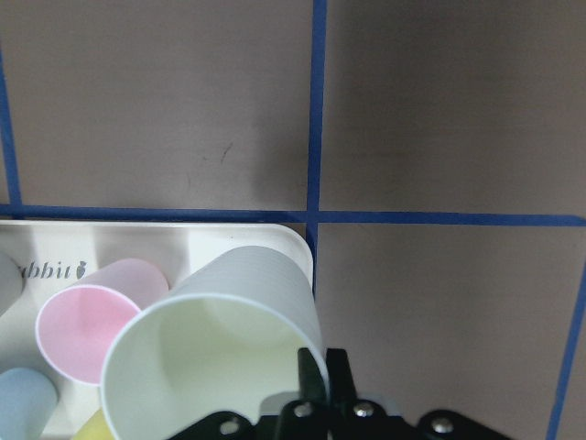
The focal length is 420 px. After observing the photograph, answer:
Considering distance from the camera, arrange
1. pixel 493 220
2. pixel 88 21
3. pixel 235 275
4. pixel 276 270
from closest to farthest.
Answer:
pixel 235 275, pixel 276 270, pixel 88 21, pixel 493 220

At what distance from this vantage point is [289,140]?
33.2 cm

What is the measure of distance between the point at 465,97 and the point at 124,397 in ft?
1.00

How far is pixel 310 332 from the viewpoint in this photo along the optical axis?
143 mm

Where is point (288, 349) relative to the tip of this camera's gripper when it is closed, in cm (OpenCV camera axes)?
(-1.6, 0.5, 4.8)

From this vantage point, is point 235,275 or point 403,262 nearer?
point 235,275

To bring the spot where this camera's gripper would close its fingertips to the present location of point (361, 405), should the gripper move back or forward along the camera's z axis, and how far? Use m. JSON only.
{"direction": "back", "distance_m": 0.046}

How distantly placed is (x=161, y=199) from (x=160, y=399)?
206 mm

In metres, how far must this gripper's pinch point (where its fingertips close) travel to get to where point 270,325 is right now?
0.06

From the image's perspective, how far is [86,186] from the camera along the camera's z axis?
1.110ft

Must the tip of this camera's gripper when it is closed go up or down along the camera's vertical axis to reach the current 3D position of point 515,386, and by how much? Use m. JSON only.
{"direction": "down", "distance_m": 0.095}

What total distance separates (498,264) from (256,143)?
8.94 inches

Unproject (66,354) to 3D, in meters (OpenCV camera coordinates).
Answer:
(-0.159, 0.092, 0.295)

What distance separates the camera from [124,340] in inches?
5.69

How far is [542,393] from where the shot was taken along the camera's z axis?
39.6 centimetres

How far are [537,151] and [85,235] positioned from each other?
368 mm

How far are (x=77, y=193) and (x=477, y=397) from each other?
395mm

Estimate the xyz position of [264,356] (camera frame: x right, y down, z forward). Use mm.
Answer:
(-16, 67, 212)

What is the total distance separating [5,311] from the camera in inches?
13.46

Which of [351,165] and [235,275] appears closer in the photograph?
[235,275]

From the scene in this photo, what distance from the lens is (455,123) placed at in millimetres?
330

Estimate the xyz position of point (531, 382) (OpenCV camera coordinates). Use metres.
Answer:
(0.219, 0.149, 0.392)

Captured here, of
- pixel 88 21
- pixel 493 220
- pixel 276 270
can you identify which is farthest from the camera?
pixel 493 220

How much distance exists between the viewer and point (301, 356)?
0.15m

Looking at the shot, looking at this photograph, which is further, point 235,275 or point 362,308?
point 362,308

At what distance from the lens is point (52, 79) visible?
31.7cm

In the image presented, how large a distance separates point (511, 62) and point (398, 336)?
24.0 centimetres
